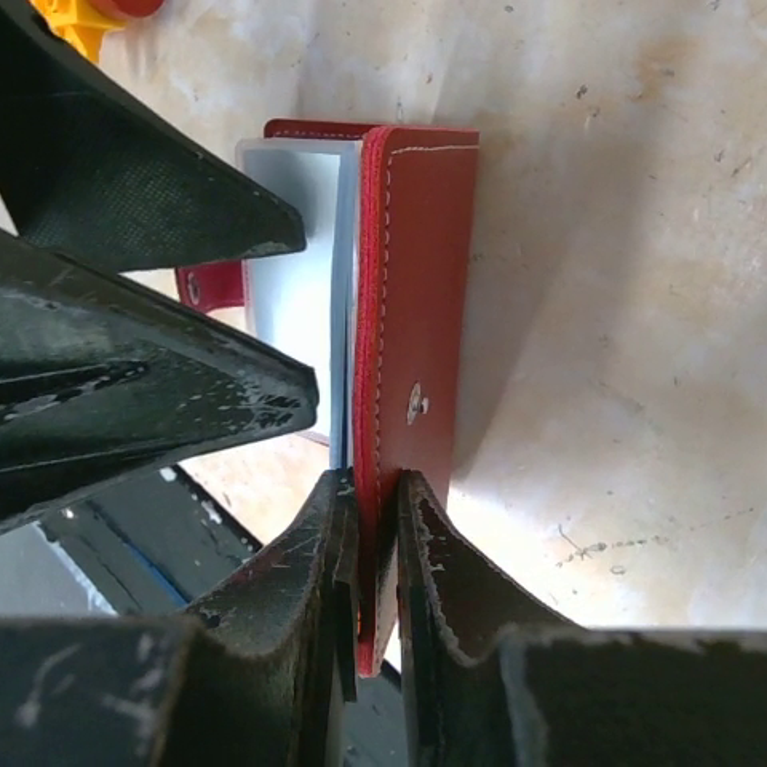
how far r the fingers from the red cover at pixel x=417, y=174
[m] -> 0.06 meters.
